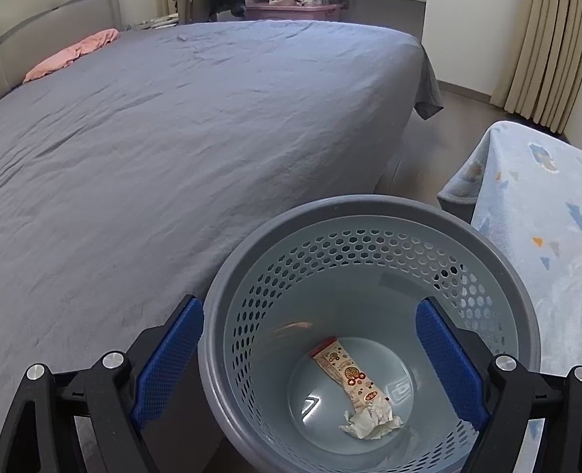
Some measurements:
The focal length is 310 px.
<question>Please report the distance between the lens and the grey sheet at column 160, row 143.
a. 35.0 cm b. 52.9 cm c. 23.2 cm d. 79.8 cm</question>
<answer>a</answer>
<question>Tell me the distance from the viewpoint to the printed snack wrapper at column 348, row 375.
a. 25.4 cm b. 10.9 cm c. 16.6 cm d. 38.9 cm</question>
<answer>d</answer>
<question>Tell which is farther away: the grey-blue perforated bin at column 516, row 283 or the crumpled tissue at column 372, row 423.
a. the crumpled tissue b. the grey-blue perforated bin</question>
<answer>a</answer>
<question>Tell which is farther away: the spot at column 424, row 240 or the spot at column 106, row 362.
a. the spot at column 424, row 240 b. the spot at column 106, row 362</question>
<answer>a</answer>
<question>What's the additional depth of the spot at column 343, row 438 compared with the spot at column 149, row 339?
a. 12.2 cm b. 24.9 cm c. 50.8 cm d. 6.0 cm</question>
<answer>b</answer>
<question>Which sits closer to the camera, the spot at column 518, row 47 or the spot at column 185, row 177, in this frame?
a. the spot at column 518, row 47 b. the spot at column 185, row 177</question>
<answer>b</answer>
